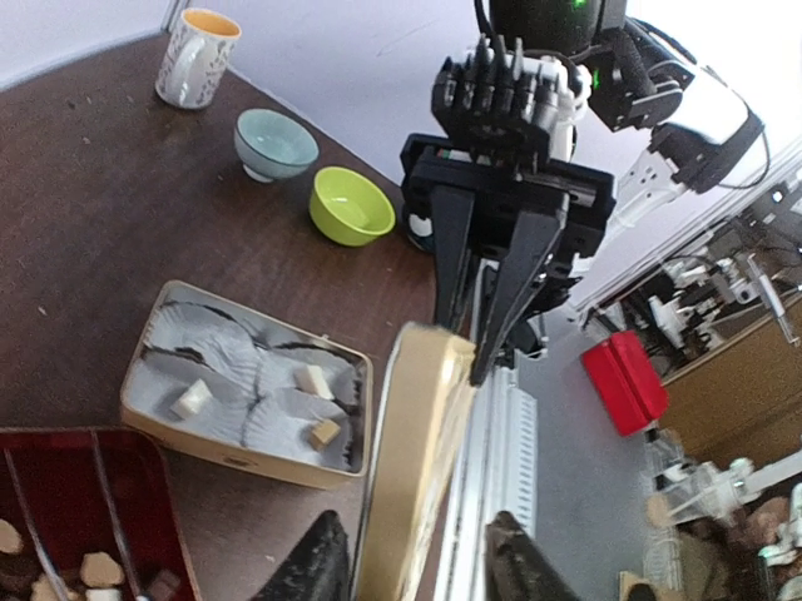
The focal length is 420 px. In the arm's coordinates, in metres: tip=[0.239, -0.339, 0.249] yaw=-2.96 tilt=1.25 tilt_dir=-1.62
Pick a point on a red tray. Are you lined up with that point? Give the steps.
Red tray: pixel (54, 460)
Spot straight below the gripper: (223, 577)
Offset right in the image ≈ -0.140 m
Offset up in the image ≈ 0.040 m
Image right, in the arm's axes = (cos(yaw), sin(yaw)) = (cos(-2.96), sin(-2.96)) = (-0.984, -0.181)
Image up, in the arm's axes = (-sin(yaw), cos(yaw)) = (0.181, -0.984)
Move = offset right × image right + offset up × image up = -0.140 × (-0.984, -0.181) + 0.040 × (0.181, -0.984) = (0.145, -0.014) m
Target = tip + move = (0.239, -0.339) + (0.145, -0.014) = (0.384, -0.353) m
Distance to move = √(0.145² + (-0.014)²) = 0.146 m
Lined up (within 0.02 m)? 0.146 ≥ 0.02, so no
